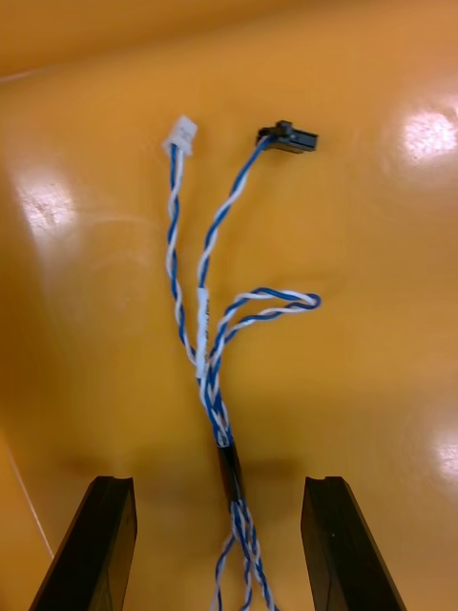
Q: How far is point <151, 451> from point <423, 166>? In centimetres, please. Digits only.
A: 10.3
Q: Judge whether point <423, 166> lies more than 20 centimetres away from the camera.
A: no
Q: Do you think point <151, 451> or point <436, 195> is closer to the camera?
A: point <436, 195>
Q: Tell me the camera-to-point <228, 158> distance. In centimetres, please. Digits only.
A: 8.8
